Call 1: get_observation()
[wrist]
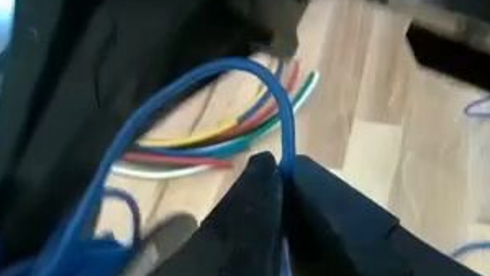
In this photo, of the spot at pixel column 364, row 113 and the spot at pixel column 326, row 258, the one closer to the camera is the spot at pixel column 326, row 258.
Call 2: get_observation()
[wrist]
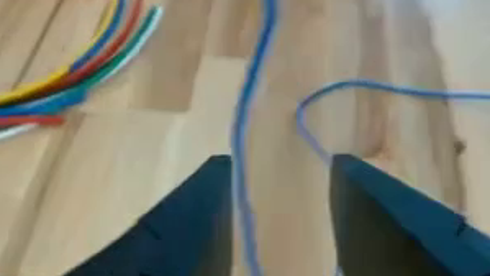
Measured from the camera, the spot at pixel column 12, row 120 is 0.35 m away.
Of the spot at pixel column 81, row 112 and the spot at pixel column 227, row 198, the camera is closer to the spot at pixel column 227, row 198.
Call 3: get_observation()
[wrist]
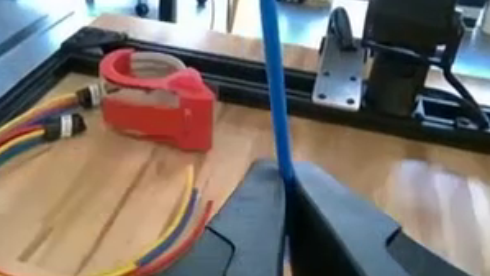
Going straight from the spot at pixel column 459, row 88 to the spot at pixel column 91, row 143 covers 0.33 m.
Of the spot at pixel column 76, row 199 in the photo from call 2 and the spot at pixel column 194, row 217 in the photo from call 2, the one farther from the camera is the spot at pixel column 76, row 199 in the photo from call 2.
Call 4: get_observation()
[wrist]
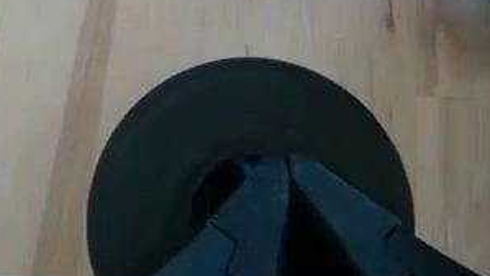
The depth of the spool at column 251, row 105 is 0.12 m.
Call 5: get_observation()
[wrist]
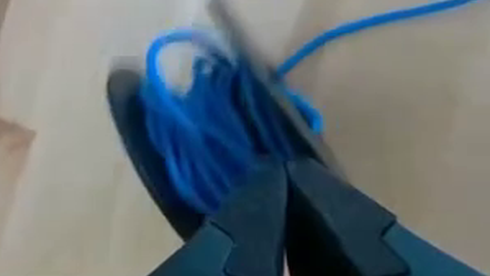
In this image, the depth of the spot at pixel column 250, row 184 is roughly 0.09 m.
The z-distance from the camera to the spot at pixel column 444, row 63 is 0.16 m.
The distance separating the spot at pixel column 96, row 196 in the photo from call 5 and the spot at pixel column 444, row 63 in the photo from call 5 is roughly 0.12 m.
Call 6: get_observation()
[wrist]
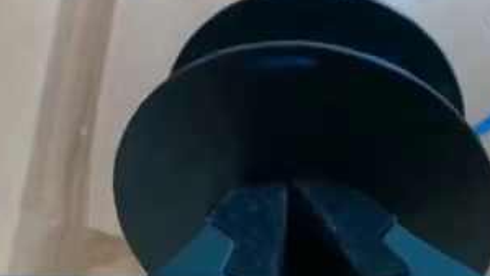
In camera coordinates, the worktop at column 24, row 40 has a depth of 0.12 m.
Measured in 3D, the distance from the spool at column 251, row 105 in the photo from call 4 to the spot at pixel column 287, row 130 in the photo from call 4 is 0.01 m.
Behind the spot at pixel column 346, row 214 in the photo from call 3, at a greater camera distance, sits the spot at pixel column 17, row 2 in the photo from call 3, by 2.42 m.
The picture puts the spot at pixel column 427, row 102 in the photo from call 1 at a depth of 0.46 m.
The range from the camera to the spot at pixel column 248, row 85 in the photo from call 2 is 0.38 m.
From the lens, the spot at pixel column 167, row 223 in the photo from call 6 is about 0.10 m away.
